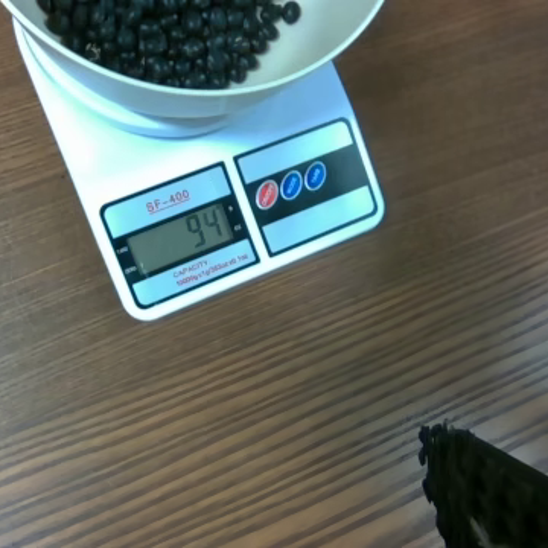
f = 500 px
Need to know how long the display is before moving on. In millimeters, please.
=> Approximately 50 mm.
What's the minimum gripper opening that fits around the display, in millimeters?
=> Approximately 19 mm.
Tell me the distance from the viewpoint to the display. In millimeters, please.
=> Approximately 251 mm.
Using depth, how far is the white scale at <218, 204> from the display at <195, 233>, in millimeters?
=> Approximately 19 mm.
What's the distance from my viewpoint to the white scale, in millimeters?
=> Approximately 253 mm.
